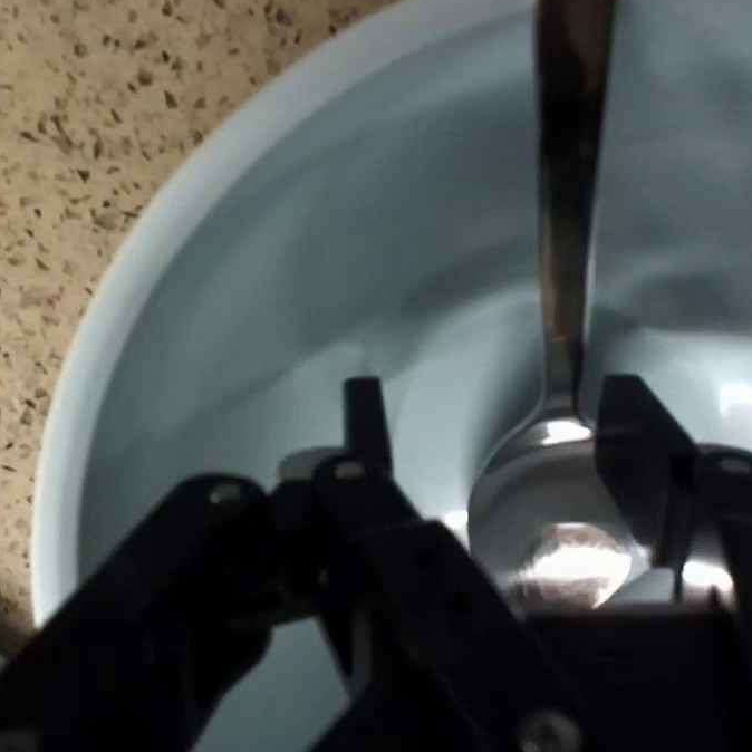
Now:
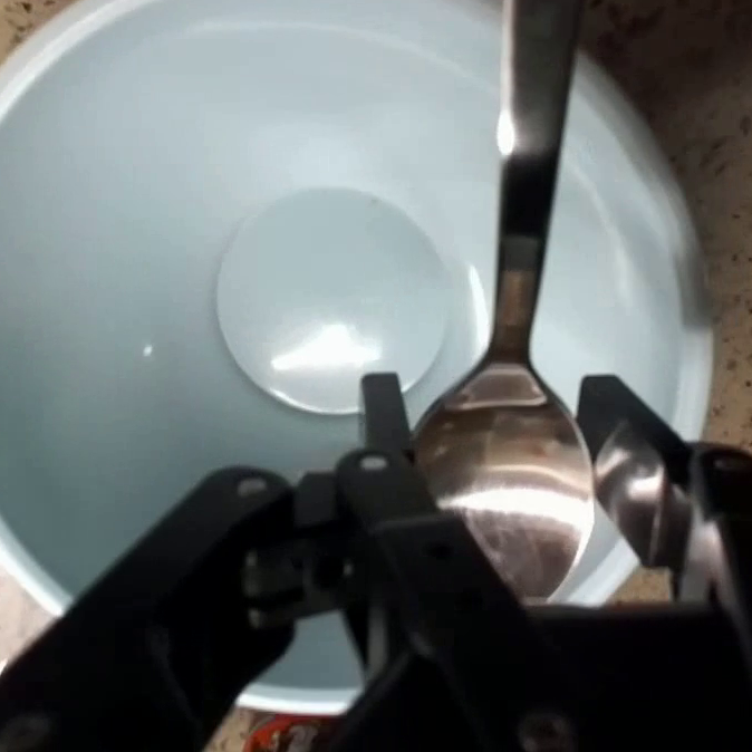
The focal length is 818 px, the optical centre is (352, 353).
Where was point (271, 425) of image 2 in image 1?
hidden
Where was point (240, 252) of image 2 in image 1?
hidden
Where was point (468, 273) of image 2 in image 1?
hidden
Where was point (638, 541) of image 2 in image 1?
on the gripper
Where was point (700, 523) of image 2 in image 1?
on the gripper
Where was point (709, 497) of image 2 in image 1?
on the gripper
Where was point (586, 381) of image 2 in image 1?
moved
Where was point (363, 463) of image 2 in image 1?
on the gripper
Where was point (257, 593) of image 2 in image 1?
on the gripper
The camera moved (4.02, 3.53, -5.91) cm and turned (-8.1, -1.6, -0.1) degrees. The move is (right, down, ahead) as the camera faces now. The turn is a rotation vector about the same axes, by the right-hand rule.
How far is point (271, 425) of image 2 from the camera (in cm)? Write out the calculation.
Same point in image 1: hidden, so can't triangulate
Depth by eye ≈ 27.4 cm
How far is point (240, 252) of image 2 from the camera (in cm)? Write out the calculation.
Same point in image 1: hidden, so can't triangulate
Depth by eye ≈ 25.9 cm
